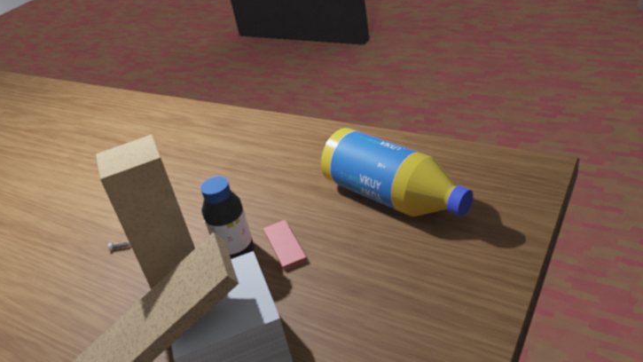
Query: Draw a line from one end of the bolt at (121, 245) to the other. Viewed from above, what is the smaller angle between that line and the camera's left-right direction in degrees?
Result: ~5°.
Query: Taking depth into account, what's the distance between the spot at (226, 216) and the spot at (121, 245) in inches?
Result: ~7 in.
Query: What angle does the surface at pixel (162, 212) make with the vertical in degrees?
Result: ~0°.
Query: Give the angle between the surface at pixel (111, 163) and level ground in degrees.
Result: ~0°.
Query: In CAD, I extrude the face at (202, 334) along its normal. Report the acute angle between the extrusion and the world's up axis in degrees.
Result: ~0°.
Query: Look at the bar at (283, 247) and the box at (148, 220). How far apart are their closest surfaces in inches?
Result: ~3 in.
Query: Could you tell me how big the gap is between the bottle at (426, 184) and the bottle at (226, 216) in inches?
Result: ~4 in.
